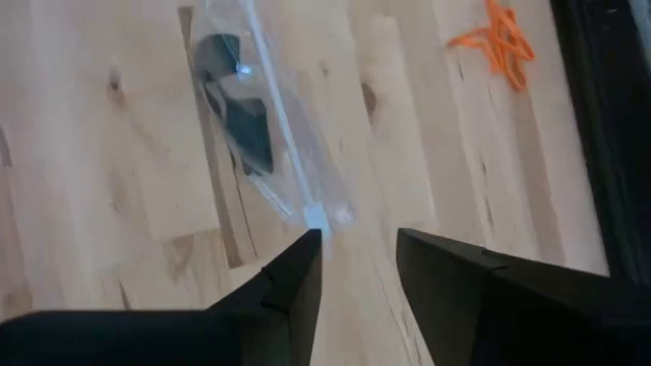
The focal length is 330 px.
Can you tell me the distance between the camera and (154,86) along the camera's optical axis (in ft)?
0.759

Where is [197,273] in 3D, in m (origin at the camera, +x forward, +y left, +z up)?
(0.231, 0.091, -0.063)

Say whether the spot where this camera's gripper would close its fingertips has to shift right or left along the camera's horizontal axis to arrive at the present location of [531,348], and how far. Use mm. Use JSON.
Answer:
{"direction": "right", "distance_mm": 19}

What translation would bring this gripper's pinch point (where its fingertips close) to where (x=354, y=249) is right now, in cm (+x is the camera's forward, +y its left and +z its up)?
(15.4, -1.1, -3.3)

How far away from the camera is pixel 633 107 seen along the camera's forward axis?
0.337 meters

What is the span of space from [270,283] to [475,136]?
286 millimetres

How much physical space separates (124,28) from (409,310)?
0.303 meters

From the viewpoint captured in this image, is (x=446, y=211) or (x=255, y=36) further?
(x=446, y=211)

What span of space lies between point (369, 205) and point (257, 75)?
13.5 centimetres

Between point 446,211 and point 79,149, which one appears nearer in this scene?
point 79,149

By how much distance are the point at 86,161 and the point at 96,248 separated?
0.192 ft

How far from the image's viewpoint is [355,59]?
0.900 feet

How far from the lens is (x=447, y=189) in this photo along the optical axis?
0.290 metres

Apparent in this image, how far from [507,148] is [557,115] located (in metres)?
0.076

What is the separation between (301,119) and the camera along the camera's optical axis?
0.259 meters

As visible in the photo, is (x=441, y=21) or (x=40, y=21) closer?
(x=40, y=21)

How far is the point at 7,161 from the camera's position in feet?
0.677

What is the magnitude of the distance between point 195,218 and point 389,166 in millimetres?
156

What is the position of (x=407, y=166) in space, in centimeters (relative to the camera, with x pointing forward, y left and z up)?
(28.1, -6.9, 1.6)

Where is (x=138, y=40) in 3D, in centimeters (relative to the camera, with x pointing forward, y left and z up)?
(23.1, 13.3, 10.2)

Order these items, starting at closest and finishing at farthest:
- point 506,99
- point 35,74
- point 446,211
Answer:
1. point 35,74
2. point 446,211
3. point 506,99

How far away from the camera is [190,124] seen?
23.6cm

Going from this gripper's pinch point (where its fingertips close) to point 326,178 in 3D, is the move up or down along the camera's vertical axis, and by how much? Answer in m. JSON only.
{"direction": "up", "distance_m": 0.023}

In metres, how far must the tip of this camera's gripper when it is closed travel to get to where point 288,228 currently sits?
0.147

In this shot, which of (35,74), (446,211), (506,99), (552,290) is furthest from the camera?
(506,99)

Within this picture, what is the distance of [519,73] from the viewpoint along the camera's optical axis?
1.046ft

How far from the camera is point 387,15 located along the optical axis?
0.935 ft
